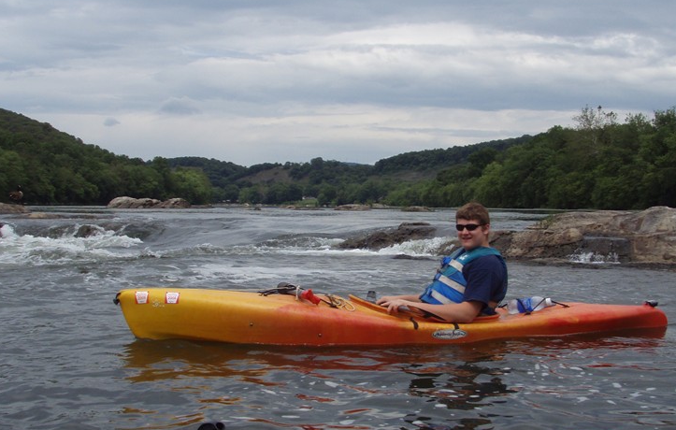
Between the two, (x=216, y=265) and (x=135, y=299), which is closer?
(x=135, y=299)

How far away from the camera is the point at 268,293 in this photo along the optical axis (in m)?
6.07

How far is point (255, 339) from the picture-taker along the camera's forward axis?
5.65m

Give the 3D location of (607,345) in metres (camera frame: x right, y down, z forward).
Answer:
(2.39, 1.16, 5.99)

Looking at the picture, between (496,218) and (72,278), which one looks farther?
(496,218)

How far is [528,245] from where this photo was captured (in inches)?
541

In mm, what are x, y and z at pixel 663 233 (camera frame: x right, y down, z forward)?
(6208, 348, 12811)

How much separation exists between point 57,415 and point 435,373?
8.25 feet

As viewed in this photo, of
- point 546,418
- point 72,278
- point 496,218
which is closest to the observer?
point 546,418

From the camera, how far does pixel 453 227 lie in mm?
17936

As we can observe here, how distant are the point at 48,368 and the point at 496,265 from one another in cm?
349

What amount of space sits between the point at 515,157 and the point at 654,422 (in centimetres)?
7390

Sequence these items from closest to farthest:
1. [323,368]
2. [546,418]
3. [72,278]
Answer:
[546,418], [323,368], [72,278]

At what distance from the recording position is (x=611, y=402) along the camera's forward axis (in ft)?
13.9

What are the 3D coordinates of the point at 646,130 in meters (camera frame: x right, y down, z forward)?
(25.66, -7.04, 55.77)

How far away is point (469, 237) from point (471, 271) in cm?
28

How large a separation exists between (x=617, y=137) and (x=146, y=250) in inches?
1993

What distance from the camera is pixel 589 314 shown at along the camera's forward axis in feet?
21.3

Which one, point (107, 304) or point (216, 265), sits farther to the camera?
point (216, 265)

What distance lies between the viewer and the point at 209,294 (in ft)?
18.8

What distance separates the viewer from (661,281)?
10138mm

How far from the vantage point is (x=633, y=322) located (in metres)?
6.58

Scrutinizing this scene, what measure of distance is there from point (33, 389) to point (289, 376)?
167 centimetres
